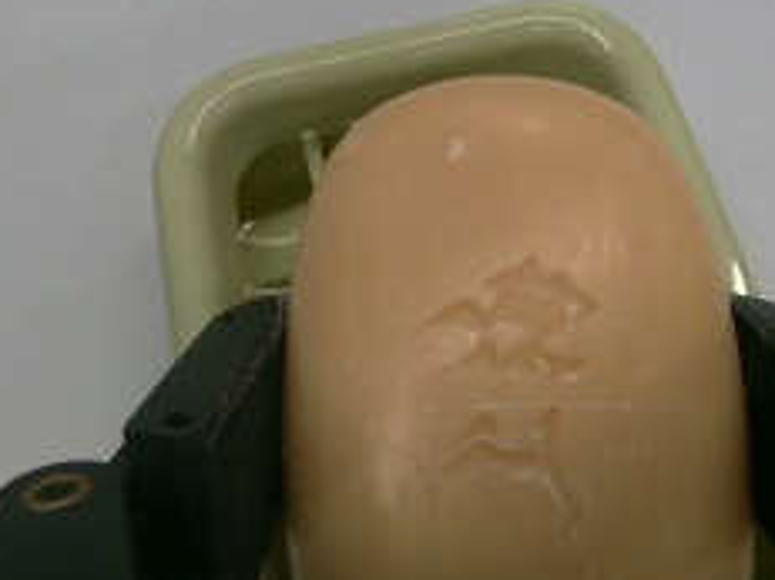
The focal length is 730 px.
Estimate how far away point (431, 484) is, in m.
0.073
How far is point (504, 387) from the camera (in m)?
0.075
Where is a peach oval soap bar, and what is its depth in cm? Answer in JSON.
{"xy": [521, 528], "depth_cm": 7.2}
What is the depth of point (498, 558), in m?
0.071
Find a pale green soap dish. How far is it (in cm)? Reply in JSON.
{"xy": [253, 129], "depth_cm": 12.3}
